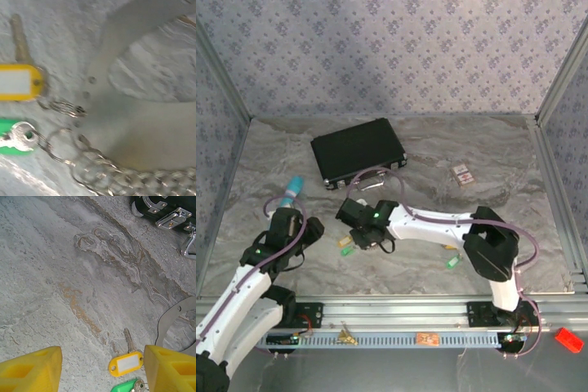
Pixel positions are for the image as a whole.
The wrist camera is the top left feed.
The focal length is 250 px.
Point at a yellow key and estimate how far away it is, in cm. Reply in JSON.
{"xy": [4, 81], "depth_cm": 15.4}
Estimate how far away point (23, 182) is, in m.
0.16
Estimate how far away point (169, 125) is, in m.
0.15
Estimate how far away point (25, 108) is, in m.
0.16
